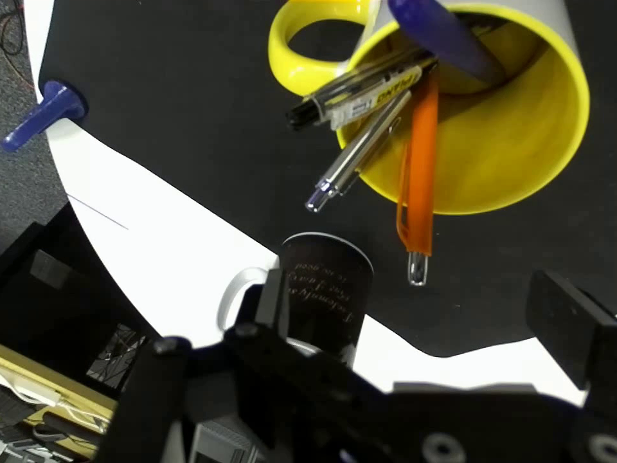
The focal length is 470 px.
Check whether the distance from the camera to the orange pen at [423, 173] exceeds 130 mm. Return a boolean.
True

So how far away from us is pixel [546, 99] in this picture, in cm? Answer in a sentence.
In this image, the depth of pixel [546, 99] is roughly 17.8 cm.

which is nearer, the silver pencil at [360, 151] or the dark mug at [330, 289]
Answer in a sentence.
For the silver pencil at [360, 151] versus the dark mug at [330, 289], closer to the camera is the silver pencil.

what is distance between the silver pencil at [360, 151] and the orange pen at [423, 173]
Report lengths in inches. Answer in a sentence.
Between the silver pencil at [360, 151] and the orange pen at [423, 173], the distance is 1.0 in.

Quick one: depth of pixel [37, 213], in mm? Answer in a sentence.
From where the picture was taken, pixel [37, 213] is about 1969 mm away.

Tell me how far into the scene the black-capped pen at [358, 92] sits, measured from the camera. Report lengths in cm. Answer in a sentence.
The black-capped pen at [358, 92] is at a depth of 15.4 cm.

